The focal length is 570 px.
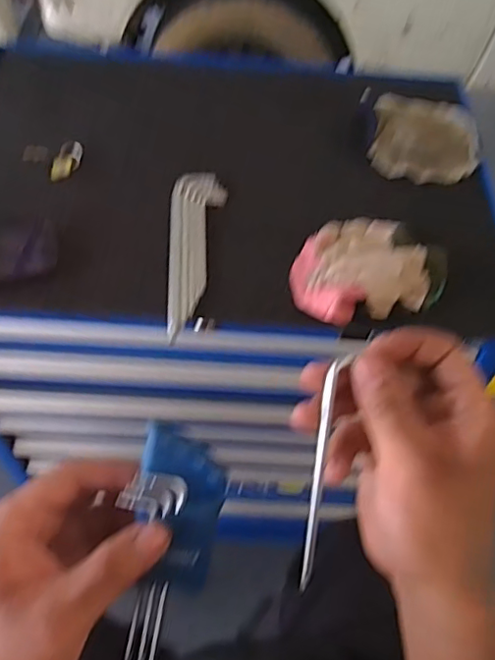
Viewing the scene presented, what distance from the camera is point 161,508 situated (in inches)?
10.81

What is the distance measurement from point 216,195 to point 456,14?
4.939ft

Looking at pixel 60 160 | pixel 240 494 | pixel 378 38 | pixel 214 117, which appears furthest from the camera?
pixel 378 38

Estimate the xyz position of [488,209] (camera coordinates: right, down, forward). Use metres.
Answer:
(0.289, -0.143, 0.684)

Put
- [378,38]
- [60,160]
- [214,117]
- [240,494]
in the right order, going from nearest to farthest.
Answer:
[60,160] → [214,117] → [240,494] → [378,38]

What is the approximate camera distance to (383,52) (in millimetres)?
1851

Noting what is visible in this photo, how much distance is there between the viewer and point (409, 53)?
1.84 m

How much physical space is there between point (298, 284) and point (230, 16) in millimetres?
1578

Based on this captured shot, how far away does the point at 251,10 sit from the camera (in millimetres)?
1837

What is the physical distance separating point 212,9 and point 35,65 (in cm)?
123.1

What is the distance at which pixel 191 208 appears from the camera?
0.66 meters

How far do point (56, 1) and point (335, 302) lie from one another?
1.78m

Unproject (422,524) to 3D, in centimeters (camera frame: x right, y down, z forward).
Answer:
(7.9, 8.8, 25.2)

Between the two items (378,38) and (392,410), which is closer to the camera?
(392,410)

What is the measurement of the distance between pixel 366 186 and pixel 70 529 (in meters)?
0.58

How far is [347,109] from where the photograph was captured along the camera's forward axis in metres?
0.74

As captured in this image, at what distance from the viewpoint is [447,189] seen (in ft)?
2.35

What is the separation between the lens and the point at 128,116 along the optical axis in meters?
0.76

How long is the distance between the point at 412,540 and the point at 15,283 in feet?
1.59

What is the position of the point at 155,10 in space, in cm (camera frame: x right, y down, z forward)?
(-35.8, -124.7, 229.4)

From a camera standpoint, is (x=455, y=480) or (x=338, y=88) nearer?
(x=455, y=480)

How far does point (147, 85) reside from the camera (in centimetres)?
74.8

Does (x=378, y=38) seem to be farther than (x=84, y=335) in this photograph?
Yes
